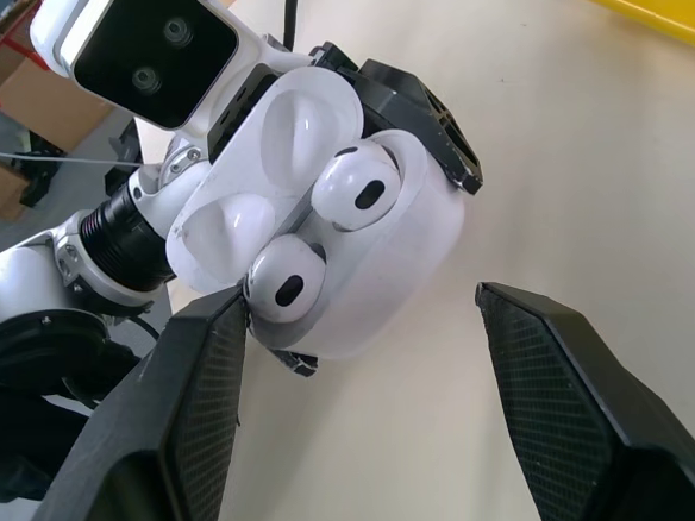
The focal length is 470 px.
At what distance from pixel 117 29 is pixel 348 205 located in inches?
3.45

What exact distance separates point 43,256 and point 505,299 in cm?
26.8

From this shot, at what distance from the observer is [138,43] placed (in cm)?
13.1

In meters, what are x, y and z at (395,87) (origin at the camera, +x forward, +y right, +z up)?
(0.128, 0.013, 0.047)

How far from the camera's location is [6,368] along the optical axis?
0.827 feet

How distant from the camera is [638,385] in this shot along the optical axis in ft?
0.207

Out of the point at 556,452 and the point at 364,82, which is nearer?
the point at 556,452

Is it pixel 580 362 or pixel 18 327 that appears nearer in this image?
pixel 580 362

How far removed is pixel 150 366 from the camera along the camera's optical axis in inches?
2.59

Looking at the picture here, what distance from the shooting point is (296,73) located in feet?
0.374

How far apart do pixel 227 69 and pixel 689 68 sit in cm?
19.6

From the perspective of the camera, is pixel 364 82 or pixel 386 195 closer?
pixel 386 195

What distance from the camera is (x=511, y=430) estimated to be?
85 millimetres

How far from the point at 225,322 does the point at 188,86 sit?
9.5 centimetres

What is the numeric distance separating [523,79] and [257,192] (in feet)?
0.668

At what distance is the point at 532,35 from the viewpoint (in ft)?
0.872

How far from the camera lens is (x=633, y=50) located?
0.730 feet

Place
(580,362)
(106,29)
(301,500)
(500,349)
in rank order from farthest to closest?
(301,500), (106,29), (500,349), (580,362)

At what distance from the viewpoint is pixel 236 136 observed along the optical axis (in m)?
0.112

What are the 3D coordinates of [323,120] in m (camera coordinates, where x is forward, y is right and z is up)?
(0.107, -0.006, 0.032)

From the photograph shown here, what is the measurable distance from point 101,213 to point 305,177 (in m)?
0.196

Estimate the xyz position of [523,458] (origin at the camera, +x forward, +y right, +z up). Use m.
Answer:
(0.079, 0.030, -0.034)

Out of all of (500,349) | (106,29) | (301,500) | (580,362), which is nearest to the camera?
(580,362)
